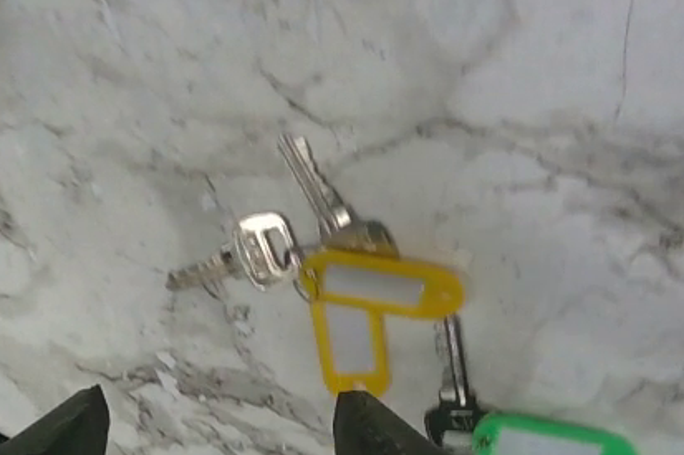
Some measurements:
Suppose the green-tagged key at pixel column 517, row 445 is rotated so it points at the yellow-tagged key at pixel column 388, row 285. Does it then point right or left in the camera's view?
left

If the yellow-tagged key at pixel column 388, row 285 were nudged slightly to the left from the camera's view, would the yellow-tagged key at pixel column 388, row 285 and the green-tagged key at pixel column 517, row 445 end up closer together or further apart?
further apart

